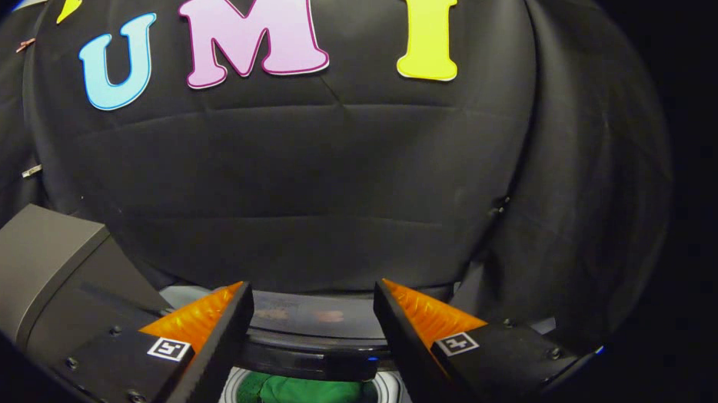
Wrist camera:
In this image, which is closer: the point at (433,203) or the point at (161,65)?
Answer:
The point at (161,65) is nearer.
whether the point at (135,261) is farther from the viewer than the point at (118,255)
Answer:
Yes
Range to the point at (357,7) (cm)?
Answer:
That's 38.7cm.
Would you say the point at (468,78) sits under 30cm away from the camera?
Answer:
No
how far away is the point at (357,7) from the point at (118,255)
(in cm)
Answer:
I'd say 66.4cm.
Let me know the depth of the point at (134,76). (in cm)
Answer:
Roughly 36.6cm.
